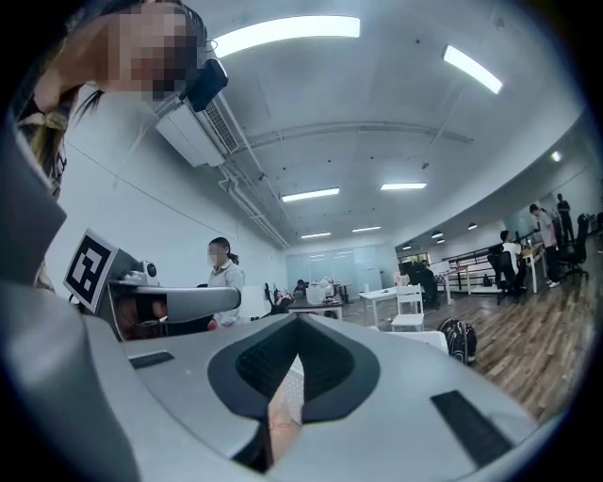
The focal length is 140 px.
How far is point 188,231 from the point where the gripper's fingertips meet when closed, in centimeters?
231.0

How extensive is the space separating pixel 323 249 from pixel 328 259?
17.08 inches

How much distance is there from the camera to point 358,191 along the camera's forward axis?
13.423ft

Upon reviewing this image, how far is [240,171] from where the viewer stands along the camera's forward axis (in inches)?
90.04

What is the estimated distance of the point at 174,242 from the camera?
4.842ft

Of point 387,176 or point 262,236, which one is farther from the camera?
point 262,236

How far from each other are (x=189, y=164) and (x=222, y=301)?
2.654 m

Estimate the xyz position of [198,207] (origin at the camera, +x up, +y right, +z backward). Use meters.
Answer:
(0.519, -1.649, -1.963)

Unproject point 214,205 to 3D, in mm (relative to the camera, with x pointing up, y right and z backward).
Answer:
(638, -1617, -2373)

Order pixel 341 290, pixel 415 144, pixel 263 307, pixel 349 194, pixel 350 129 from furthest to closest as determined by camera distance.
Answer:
pixel 341 290 > pixel 349 194 > pixel 415 144 > pixel 350 129 > pixel 263 307

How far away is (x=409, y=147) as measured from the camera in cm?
232.0

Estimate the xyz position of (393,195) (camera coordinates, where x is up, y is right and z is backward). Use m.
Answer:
(1.547, 3.203, -4.306)

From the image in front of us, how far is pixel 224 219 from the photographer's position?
2.680 metres

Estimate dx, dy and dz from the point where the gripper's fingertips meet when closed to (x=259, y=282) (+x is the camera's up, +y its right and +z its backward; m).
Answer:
(-1.199, -1.196, -3.827)

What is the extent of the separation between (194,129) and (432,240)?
7562 millimetres

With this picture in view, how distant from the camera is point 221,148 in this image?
1.559 m

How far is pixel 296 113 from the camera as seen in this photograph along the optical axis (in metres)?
1.636

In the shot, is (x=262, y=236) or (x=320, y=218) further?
(x=320, y=218)

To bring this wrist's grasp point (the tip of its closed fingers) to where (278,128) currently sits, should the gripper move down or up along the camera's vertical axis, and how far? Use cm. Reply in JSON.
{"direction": "up", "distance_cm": 176.6}

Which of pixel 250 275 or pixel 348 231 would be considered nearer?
pixel 250 275

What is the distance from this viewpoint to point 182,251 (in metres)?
1.584

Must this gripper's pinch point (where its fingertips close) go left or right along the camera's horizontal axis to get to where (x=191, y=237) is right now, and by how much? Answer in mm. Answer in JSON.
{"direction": "left", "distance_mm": 1596}

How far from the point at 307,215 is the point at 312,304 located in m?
3.922

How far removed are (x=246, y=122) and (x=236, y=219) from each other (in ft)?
6.802

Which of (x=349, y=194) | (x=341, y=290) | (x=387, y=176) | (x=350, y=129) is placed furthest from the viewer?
(x=341, y=290)

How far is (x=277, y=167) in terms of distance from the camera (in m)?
2.898

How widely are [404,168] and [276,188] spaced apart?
11.333ft
